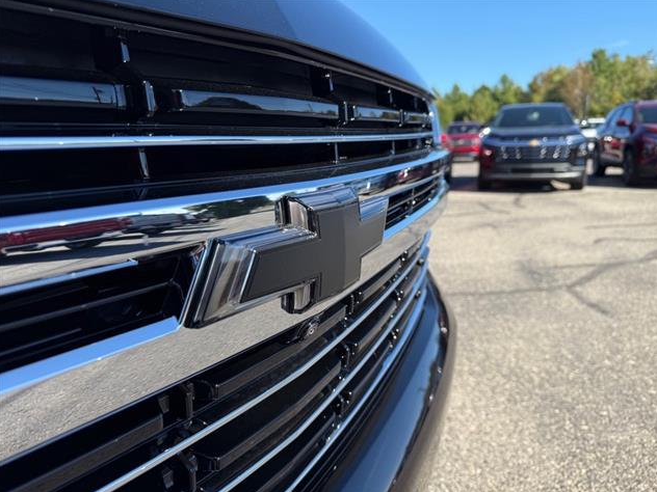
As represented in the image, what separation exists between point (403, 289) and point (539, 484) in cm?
93

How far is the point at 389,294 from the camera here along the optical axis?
1.57 metres

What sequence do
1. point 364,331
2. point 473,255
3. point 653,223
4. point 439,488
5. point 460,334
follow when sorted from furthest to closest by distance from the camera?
1. point 653,223
2. point 473,255
3. point 460,334
4. point 439,488
5. point 364,331

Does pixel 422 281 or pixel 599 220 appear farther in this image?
pixel 599 220

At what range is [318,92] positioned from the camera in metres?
1.17

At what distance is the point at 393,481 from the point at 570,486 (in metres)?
1.07

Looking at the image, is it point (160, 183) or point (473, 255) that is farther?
point (473, 255)

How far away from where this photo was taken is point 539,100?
60.4 m

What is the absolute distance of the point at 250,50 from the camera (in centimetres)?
96

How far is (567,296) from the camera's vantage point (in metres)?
3.96

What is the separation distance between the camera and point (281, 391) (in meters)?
1.11

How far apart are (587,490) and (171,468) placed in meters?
1.67

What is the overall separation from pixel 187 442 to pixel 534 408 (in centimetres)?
205

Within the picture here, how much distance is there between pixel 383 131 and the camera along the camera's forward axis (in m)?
1.51

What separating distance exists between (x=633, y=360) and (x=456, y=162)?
738 inches

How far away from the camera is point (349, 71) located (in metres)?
1.27

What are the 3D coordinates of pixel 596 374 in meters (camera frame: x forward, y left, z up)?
(2.76, -1.36, -0.65)

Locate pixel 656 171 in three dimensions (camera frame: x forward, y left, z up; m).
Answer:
(9.43, -5.69, 1.29)

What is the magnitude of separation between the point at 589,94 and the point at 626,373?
184 ft

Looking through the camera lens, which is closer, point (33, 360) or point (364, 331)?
point (33, 360)

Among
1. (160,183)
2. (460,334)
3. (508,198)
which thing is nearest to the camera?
(160,183)

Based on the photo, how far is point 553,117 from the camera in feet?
32.7

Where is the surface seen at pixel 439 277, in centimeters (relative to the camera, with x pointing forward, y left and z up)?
(458, -93, -27)
